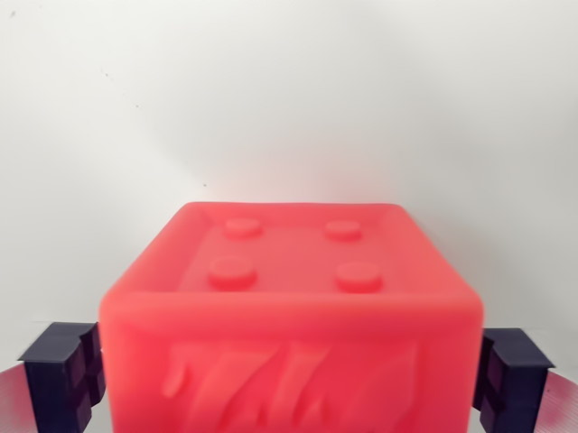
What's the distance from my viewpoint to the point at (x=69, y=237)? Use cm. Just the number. 11.6
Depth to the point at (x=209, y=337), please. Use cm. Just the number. 6.6
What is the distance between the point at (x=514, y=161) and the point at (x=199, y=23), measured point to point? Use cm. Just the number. 8.1
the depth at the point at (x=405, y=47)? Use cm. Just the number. 10.4
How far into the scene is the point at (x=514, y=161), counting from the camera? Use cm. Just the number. 11.2
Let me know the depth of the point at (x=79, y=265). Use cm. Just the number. 11.8
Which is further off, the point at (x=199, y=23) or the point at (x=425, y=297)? point at (x=199, y=23)
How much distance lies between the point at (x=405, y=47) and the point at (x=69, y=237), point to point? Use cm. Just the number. 9.4
